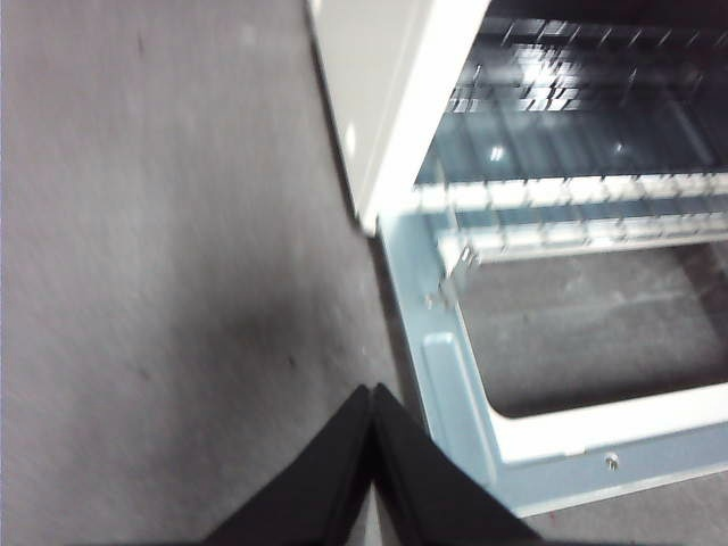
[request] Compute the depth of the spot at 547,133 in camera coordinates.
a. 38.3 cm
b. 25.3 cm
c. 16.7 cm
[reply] a.
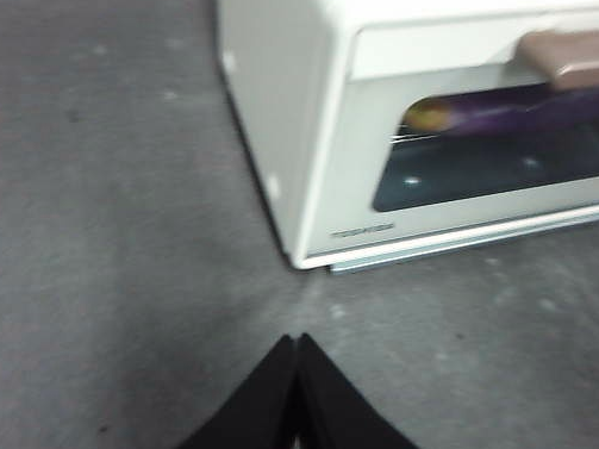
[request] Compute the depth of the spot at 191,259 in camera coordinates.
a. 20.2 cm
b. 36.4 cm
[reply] b.
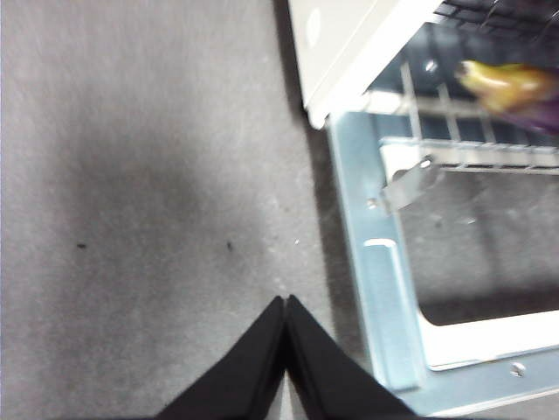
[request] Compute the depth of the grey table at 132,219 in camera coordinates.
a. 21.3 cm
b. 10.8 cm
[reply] a.
